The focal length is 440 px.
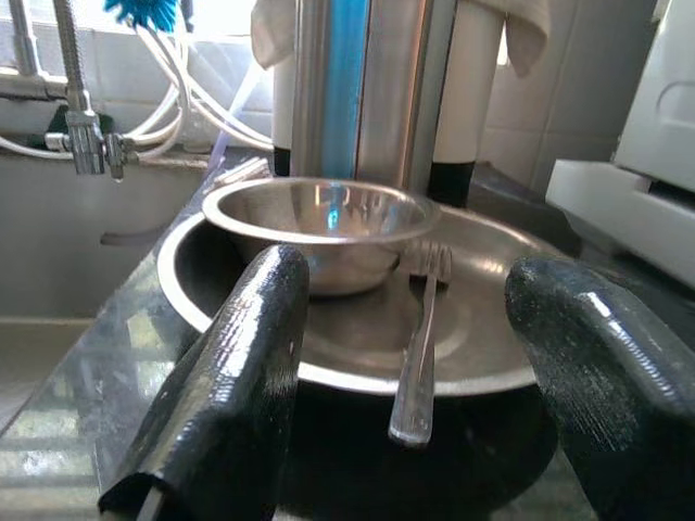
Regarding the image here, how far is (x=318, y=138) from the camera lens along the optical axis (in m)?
0.325

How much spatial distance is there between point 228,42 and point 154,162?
16.5 centimetres

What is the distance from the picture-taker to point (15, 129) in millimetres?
509

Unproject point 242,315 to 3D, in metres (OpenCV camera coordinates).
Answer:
(-0.017, 0.010, 0.069)

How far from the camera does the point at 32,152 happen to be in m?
0.480

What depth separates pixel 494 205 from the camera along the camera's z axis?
1.379ft

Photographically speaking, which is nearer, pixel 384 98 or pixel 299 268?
pixel 299 268

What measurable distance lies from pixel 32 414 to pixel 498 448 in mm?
153

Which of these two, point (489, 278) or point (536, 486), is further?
point (489, 278)

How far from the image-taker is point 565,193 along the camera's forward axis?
506 millimetres

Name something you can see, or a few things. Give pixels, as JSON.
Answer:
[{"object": "fork", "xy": [417, 346]}]

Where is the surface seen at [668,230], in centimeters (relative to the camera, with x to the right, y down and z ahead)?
(26.9, -1.9, 36.6)

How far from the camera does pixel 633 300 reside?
7.2 cm

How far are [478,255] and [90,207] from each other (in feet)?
1.528

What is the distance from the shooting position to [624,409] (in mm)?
62

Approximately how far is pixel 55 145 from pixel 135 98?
16.9 centimetres

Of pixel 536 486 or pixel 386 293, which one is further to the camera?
pixel 386 293

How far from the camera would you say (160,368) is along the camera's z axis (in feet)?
0.546
